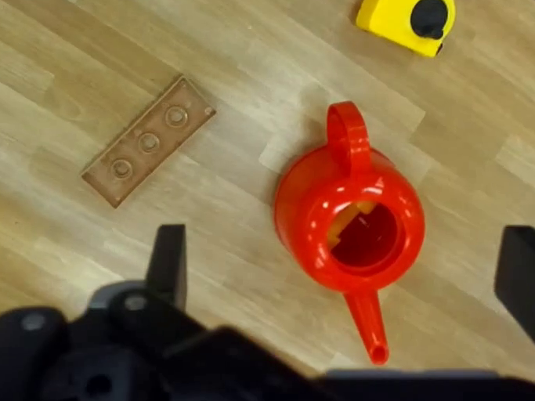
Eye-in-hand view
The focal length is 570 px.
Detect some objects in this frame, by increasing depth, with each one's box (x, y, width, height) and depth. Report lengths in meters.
- red plastic teapot: [274, 102, 151, 263]; 0.460 m
- brown rectangular block: [82, 76, 133, 132]; 0.460 m

